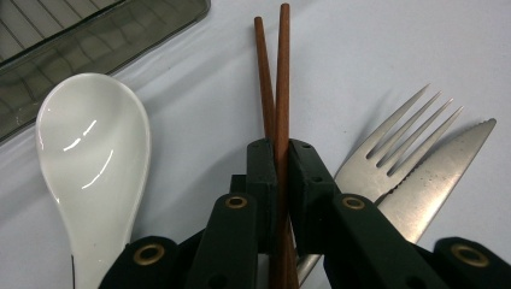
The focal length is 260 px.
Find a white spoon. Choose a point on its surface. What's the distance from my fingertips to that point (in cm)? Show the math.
Where the fingertips would meet: pixel (279, 159), depth ≈ 11.2 cm
White spoon: pixel (93, 163), depth ≈ 10.1 cm
Forward = object depth - fingertip depth = 10.1 - 11.2 = -1.1 cm
Right of the fingertips ≈ -7.3 cm
Down from the fingertips ≈ 0.1 cm
Straight-line distance = √(forward² + right² + down²) = √((-1.1)² + (-7.3)² + 0.1²) = 7.4 cm
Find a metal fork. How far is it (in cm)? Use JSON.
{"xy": [400, 129], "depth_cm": 12.6}
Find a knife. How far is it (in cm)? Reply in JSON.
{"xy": [448, 163], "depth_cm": 11.9}
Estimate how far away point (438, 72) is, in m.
0.141
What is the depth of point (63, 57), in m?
0.103
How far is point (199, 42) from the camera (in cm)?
13.8
